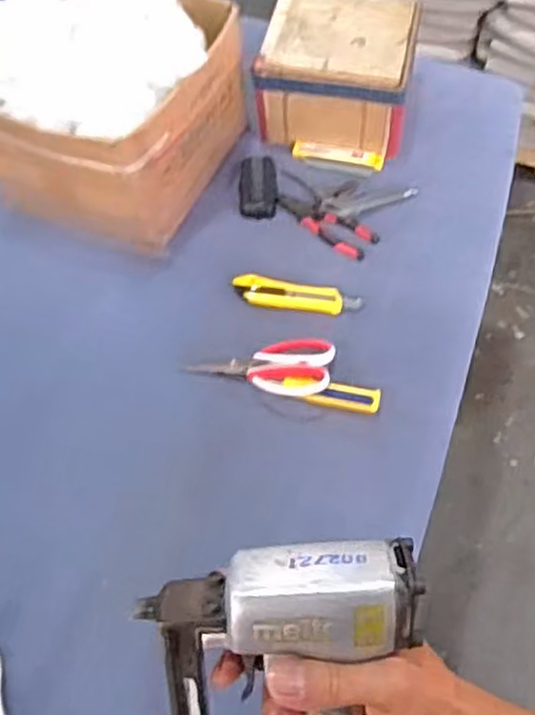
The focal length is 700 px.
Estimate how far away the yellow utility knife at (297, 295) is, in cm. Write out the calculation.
Opposite edges: (232, 287), (361, 308)
Physical span parallel to the image plane: about 16.8 cm
Span in pixels = sqrt((361 - 232)^2 + (308 - 287)^2) = 131 px
Distance from the camera = focal length * physical span / span in pixels = 700 * 16.8 / 131 = 89.8 cm
